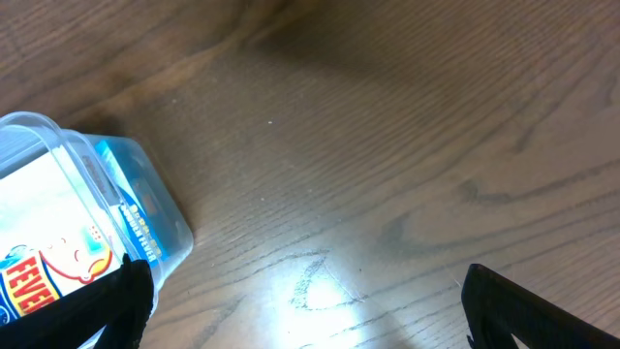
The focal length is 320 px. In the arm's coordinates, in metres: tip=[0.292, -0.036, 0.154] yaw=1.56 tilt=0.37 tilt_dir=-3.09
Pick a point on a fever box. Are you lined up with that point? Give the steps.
Fever box: pixel (58, 262)
Going straight down, the gripper lands at: (312, 203)
Offset right in the image ~ -0.192 m
Offset up in the image ~ -0.043 m
Image right, in the arm's axes = (cos(yaw), sin(yaw)) = (cos(1.56), sin(1.56)) = (0.011, 1.000)
Image up, in the arm's axes = (-sin(yaw), cos(yaw)) = (-1.000, 0.011)
Move = offset right * image right + offset up * image up = -0.192 * (0.011, 1.000) + (-0.043) * (-1.000, 0.011) = (0.041, -0.192) m
Goal = tip + move = (0.292, -0.036) + (0.041, -0.192) = (0.333, -0.228) m
Length of the move = sqrt(0.041**2 + (-0.192)**2) = 0.196 m
Lined up (within 0.02 m)? 0.196 >= 0.02, so no
